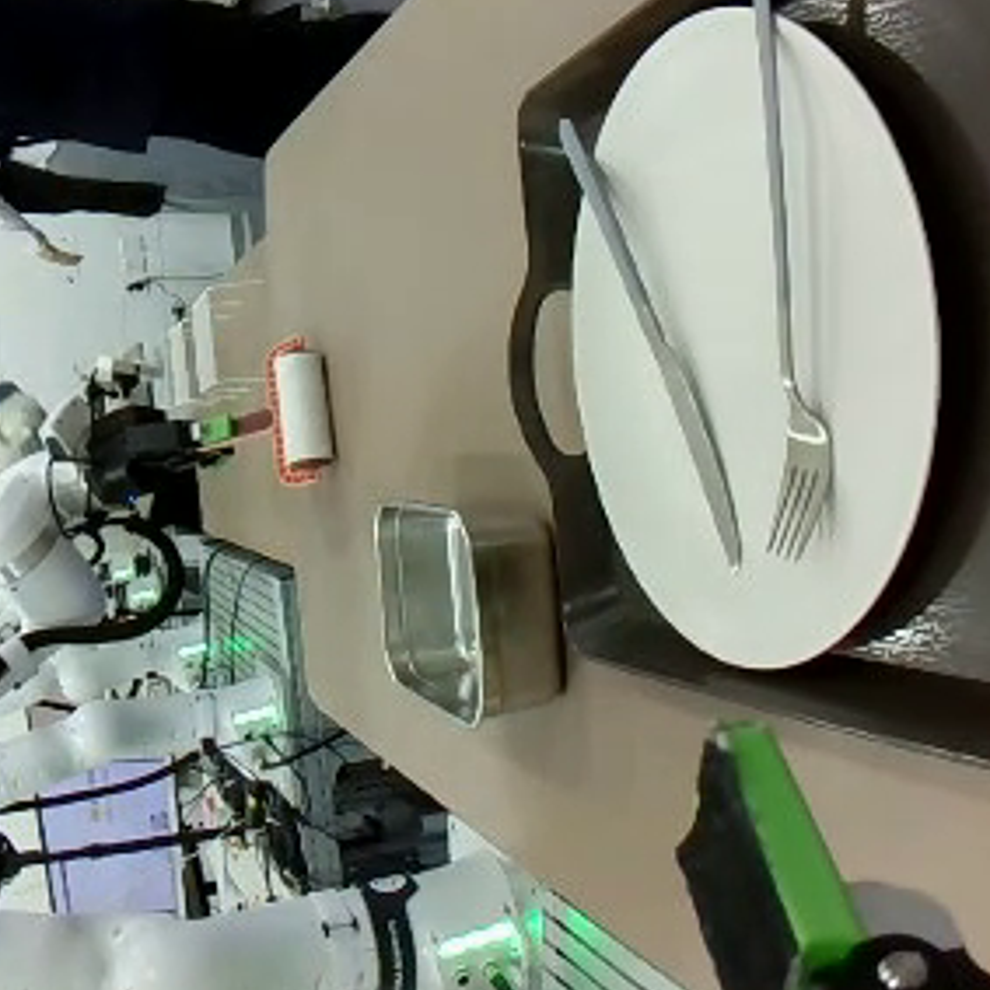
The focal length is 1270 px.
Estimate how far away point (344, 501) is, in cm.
114.2
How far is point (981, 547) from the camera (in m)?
0.384
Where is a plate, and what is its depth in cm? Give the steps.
Pixel: (680, 145)
Endpoints: (757, 64), (757, 666)
Size in the image = 666 − 64 = 602 px
Actual size ≈ 23.5 cm
Depth = focal length × actual size ÷ size in the image = 1270 × 23.5 ÷ 602 = 49.6 cm
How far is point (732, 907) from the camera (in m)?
0.113
